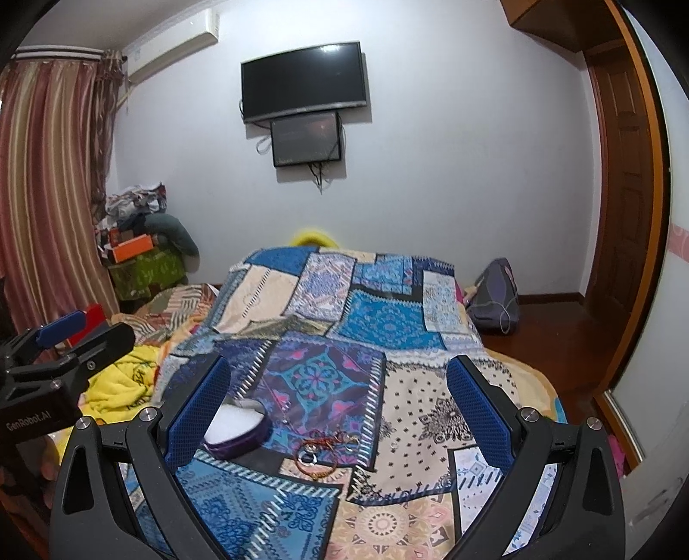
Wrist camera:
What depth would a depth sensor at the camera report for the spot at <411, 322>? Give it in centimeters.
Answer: 70.4 cm.
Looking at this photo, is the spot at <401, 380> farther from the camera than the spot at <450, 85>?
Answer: No.
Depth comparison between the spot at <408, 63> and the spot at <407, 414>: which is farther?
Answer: The spot at <408, 63>.
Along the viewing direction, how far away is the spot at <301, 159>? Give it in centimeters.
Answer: 136.5 cm.
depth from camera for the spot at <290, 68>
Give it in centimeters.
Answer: 113.9 cm.
